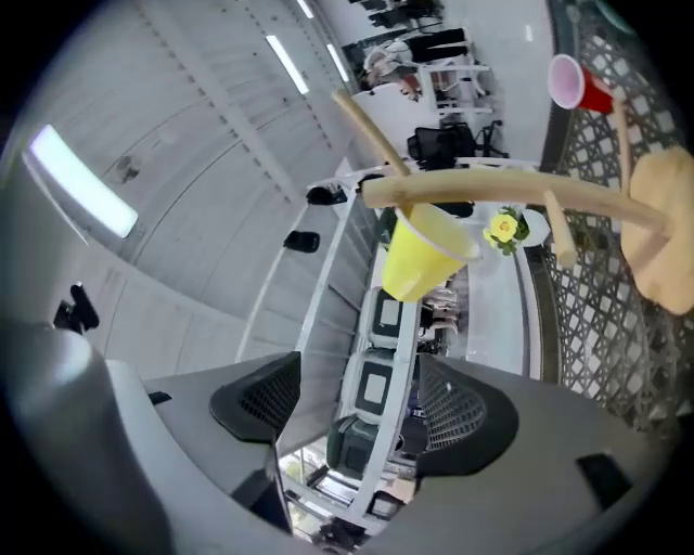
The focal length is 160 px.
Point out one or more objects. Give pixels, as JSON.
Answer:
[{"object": "yellow cup", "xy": [423, 255]}, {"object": "mug tree", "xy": [510, 193]}]

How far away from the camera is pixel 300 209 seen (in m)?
2.46

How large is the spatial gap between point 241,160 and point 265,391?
98.48 inches

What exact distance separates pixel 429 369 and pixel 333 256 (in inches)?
31.73

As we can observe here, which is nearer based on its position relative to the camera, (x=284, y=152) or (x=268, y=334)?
(x=268, y=334)

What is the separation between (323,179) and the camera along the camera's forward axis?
2.96m

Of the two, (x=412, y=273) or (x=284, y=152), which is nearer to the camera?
(x=412, y=273)

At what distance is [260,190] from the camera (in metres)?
1.88

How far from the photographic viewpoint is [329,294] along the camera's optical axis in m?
0.88

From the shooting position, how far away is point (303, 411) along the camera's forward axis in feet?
2.19

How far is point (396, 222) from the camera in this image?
0.98m

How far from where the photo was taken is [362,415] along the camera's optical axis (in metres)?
0.59

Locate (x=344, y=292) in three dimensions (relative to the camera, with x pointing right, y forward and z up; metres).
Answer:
(-0.067, 1.014, -0.101)

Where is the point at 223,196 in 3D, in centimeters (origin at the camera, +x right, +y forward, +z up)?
(-147.4, 144.5, 89.2)

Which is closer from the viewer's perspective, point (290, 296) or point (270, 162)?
point (290, 296)

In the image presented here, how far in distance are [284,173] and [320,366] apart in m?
2.40

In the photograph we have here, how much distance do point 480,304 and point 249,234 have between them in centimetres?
236.4

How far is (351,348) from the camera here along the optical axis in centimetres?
115.0
